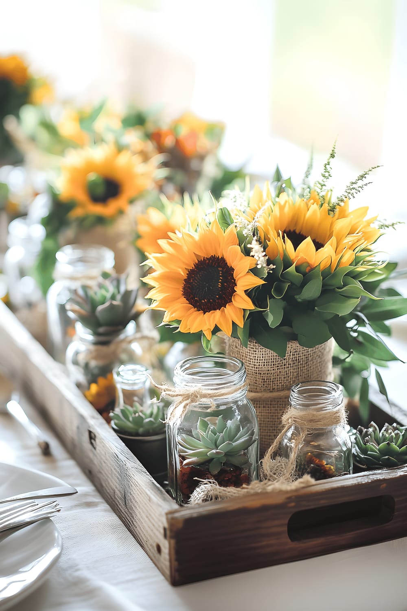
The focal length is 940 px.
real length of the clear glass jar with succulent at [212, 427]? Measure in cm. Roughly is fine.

13 cm

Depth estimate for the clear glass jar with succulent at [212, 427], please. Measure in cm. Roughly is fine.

84 cm

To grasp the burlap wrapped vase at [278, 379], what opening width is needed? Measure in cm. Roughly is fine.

11 cm

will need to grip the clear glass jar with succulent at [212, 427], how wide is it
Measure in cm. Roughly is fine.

8 cm

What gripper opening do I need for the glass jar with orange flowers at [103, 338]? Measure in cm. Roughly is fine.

9 cm

